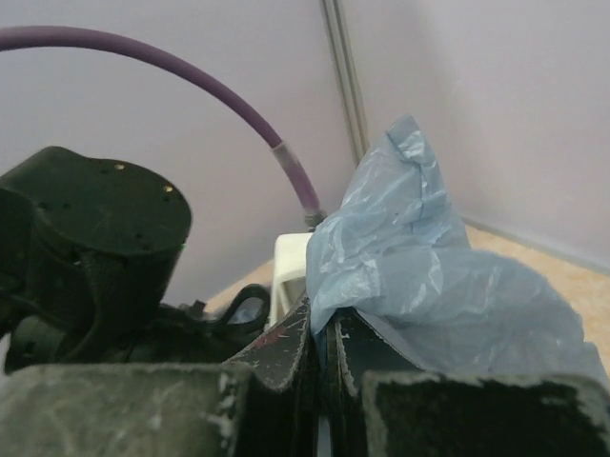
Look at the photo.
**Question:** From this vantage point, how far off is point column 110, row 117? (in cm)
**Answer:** ~63.9 cm.

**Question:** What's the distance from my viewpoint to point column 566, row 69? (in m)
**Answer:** ~0.512 m.

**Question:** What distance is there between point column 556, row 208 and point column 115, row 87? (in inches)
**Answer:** ~27.5 in.

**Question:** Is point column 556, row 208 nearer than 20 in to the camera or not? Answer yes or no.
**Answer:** No.

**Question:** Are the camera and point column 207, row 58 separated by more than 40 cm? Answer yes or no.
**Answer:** Yes.

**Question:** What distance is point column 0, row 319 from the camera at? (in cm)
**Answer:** ~19.3 cm.

